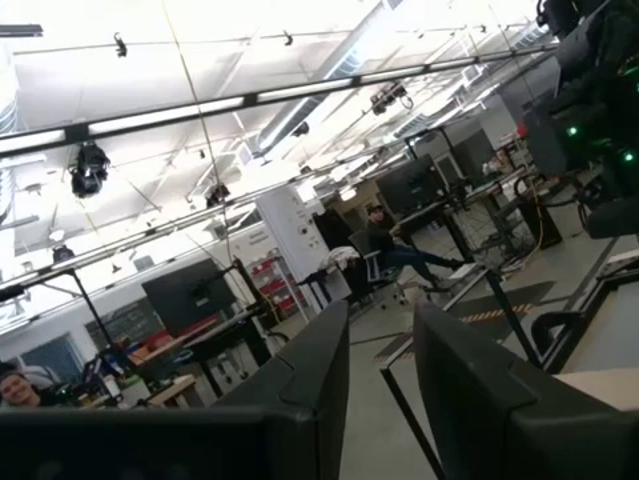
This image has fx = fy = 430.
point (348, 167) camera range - 5.00 m
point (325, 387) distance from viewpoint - 0.07 m
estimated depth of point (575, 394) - 0.06 m
